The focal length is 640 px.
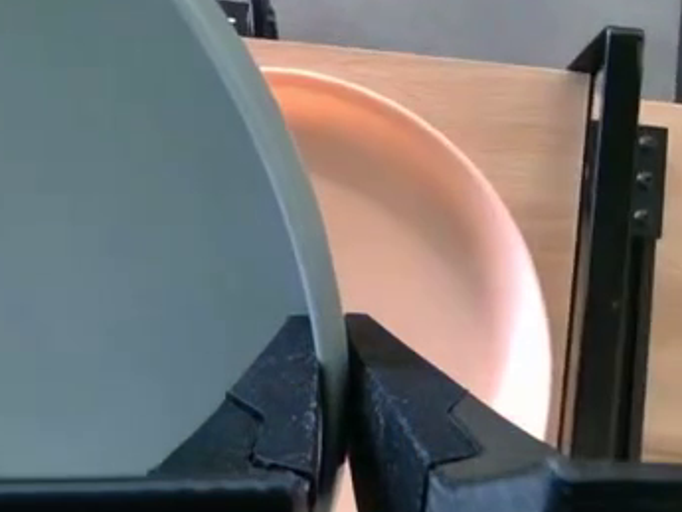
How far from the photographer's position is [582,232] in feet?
0.74

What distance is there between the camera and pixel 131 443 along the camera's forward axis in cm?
14.0

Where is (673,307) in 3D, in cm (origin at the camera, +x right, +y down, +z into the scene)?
(18.1, 2.8, 37.7)

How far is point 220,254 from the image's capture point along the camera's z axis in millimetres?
117

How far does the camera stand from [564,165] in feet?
0.76

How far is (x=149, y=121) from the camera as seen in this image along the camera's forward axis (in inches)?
4.50

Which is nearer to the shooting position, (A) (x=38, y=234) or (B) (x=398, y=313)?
(A) (x=38, y=234)

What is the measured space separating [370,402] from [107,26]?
0.08 meters

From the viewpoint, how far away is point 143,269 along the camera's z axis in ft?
0.42

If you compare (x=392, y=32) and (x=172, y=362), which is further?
(x=392, y=32)

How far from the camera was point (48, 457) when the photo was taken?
150 mm

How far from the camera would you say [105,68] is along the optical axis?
11.4cm

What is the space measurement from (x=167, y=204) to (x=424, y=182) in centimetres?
12.0

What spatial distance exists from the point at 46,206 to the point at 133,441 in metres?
0.06

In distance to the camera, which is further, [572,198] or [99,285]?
[572,198]

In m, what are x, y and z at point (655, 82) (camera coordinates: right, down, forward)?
(0.600, -0.337, 1.297)

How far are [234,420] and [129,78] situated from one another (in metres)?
0.07

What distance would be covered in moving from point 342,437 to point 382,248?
135mm

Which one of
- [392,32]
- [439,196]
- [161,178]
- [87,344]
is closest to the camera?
[161,178]

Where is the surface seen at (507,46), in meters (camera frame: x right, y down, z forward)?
(0.321, -0.414, 1.294)

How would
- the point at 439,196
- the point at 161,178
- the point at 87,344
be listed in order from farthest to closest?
the point at 439,196
the point at 87,344
the point at 161,178

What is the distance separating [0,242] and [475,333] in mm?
152

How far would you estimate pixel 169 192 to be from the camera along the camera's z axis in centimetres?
11.8
